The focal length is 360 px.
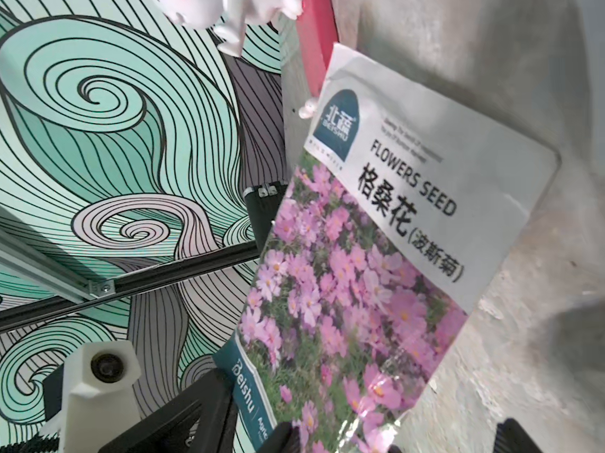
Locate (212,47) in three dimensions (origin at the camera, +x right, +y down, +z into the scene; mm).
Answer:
(-87, -174, 410)

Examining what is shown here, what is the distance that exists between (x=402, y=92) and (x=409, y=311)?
0.069 metres

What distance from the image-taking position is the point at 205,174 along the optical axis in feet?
1.961

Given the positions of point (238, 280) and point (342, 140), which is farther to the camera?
point (238, 280)

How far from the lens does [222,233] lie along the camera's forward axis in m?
0.780

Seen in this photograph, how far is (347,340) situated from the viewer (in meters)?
0.125

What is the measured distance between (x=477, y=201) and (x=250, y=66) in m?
0.391

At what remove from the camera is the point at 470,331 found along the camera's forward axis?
126mm

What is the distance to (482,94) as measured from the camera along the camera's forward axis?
9.2cm

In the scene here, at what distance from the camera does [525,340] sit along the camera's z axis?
0.095 meters

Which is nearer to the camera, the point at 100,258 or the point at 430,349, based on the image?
the point at 430,349

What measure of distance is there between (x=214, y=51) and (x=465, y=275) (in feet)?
1.282

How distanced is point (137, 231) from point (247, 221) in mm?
182

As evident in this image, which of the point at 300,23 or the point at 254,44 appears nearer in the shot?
the point at 300,23

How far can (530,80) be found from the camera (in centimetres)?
7.4

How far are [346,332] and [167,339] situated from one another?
0.767 m

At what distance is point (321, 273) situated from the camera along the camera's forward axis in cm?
14.2

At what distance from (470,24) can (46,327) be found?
3.046 feet

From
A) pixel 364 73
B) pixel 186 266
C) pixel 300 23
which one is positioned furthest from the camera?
pixel 186 266

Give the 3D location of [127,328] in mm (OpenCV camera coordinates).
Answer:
(-338, 194, 823)

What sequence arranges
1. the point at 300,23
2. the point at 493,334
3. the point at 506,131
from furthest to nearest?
the point at 300,23
the point at 493,334
the point at 506,131

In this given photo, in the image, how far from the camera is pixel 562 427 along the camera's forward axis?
0.086 metres

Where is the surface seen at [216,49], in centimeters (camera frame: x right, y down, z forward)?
(-8.4, -17.4, 41.4)
